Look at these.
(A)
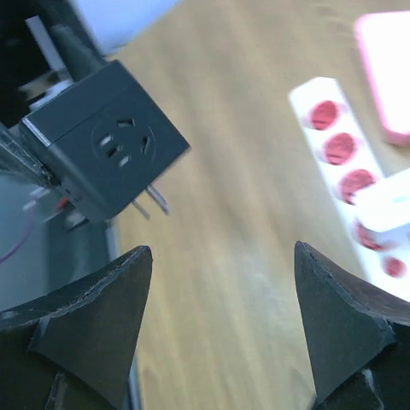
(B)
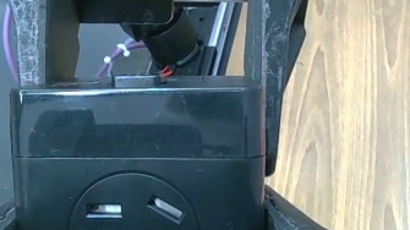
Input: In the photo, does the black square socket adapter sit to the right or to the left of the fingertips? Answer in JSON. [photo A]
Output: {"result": "left"}
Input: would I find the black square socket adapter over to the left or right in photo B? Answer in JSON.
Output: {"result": "left"}
